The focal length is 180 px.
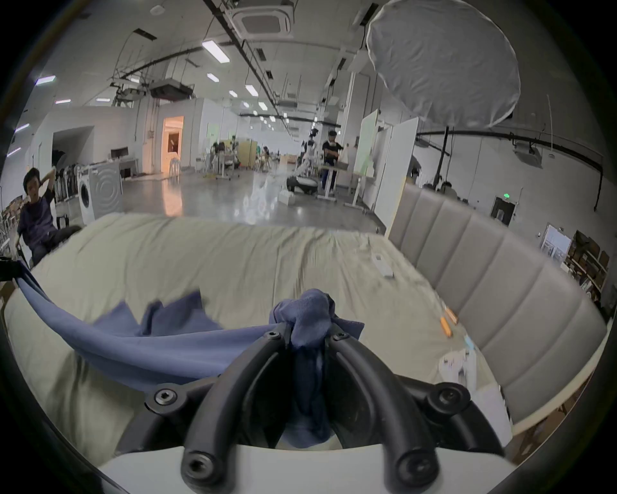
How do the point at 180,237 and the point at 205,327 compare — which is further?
the point at 180,237

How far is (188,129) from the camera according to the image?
4782 mm

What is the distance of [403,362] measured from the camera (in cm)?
33.3

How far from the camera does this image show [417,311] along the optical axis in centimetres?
48.9

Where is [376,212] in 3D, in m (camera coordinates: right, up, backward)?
(1.238, 0.637, -3.178)

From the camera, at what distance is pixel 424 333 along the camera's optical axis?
1.350ft

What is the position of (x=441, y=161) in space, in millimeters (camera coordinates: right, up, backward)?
(939, 606, -981)

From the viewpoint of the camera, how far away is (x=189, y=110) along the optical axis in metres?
4.470

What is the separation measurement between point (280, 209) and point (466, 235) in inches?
101.82

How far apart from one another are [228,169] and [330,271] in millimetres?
6465

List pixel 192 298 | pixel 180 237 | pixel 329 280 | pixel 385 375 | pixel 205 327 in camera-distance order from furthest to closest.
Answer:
pixel 180 237
pixel 329 280
pixel 192 298
pixel 205 327
pixel 385 375

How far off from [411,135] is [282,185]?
341.4 centimetres

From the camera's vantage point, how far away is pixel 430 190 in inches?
26.85

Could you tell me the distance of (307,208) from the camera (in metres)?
3.074

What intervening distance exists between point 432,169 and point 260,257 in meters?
9.109

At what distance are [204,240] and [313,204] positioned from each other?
278.0 centimetres

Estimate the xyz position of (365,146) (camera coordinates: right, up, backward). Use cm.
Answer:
(121.0, 215.9, -342.5)

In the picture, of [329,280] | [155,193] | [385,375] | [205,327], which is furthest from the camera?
[155,193]

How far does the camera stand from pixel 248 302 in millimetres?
444

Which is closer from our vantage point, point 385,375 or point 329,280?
point 385,375

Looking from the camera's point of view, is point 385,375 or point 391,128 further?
point 391,128

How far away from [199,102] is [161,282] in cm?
750.7

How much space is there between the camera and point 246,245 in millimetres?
700
